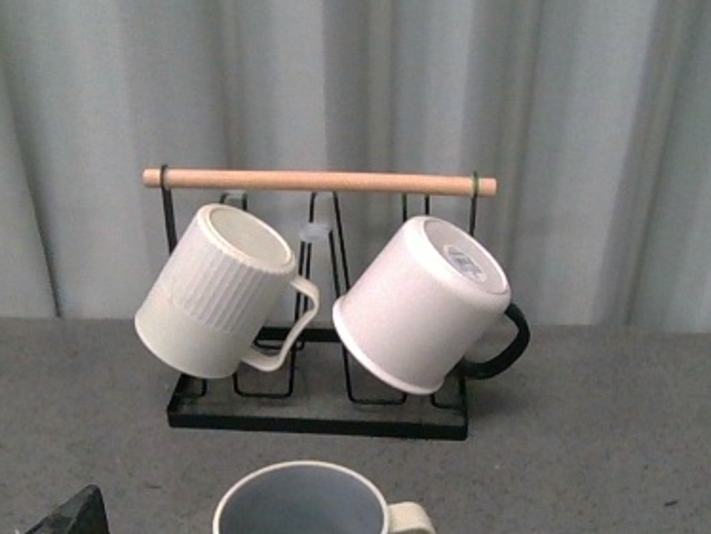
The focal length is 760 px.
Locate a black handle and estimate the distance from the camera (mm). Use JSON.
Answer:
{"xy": [502, 356], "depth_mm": 532}

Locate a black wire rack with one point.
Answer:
[305, 413]

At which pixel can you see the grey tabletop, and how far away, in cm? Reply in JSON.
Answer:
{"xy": [607, 443], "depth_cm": 55.0}

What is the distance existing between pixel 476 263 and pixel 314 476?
0.188m

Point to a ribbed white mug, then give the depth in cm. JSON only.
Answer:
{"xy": [221, 295], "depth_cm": 49.3}

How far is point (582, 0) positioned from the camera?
2.019ft

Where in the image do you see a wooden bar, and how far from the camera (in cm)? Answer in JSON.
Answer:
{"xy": [324, 181], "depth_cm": 54.7}

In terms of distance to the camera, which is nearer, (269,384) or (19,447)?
(19,447)

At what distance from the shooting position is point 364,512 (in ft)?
1.246

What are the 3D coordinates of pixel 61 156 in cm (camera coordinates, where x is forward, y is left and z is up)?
(65.7, 25.3, 9.4)

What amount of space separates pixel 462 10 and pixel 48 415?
0.446 meters

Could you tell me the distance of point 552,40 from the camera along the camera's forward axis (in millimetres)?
640

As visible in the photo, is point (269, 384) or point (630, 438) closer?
point (630, 438)

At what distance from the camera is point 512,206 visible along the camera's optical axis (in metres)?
0.703

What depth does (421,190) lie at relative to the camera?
539 millimetres

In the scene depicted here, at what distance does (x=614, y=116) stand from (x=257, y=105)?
29.4 centimetres

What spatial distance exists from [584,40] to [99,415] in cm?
48.4

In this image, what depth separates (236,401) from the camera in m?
0.587

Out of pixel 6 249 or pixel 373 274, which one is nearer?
pixel 373 274

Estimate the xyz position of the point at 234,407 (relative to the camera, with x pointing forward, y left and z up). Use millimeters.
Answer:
(580, 94, -110)

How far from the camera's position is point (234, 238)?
0.504m

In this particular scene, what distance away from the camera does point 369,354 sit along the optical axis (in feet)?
1.624
